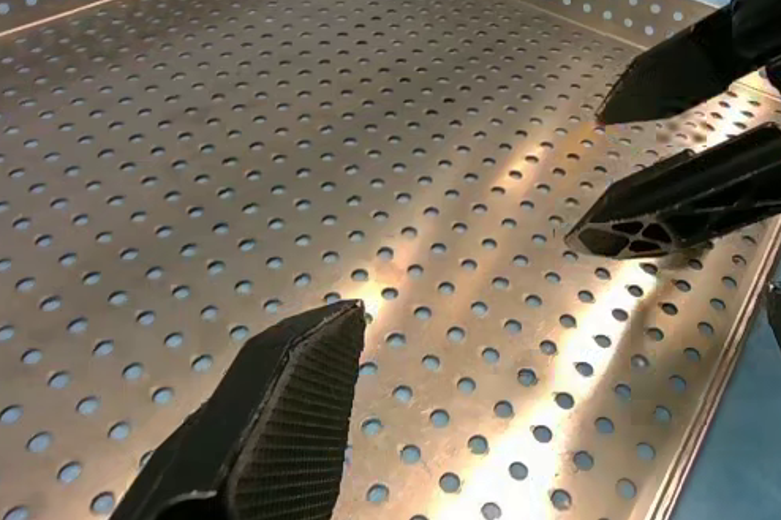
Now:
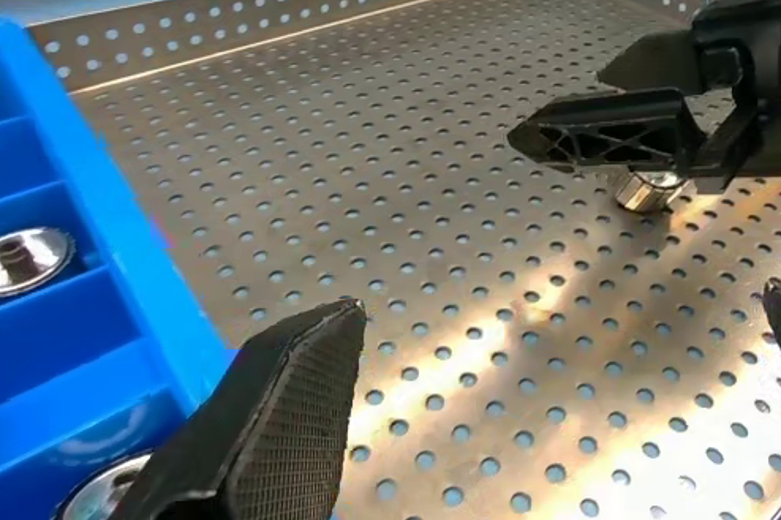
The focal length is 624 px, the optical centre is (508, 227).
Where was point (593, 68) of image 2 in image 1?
[386, 46]
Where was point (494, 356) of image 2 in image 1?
hidden
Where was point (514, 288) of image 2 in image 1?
hidden
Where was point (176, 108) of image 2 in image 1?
out of view
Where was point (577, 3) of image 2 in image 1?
out of view
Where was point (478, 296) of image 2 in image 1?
hidden
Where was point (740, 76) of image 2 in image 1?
moved
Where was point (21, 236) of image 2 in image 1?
out of view
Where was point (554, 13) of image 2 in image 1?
out of view
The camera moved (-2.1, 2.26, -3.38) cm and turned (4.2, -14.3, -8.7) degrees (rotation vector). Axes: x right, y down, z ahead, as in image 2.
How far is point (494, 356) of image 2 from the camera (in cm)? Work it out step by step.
Match in image 1: hidden, so can't triangulate
Depth ≈ 22.5 cm
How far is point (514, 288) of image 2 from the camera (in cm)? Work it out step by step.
Match in image 1: hidden, so can't triangulate
Depth ≈ 24.8 cm
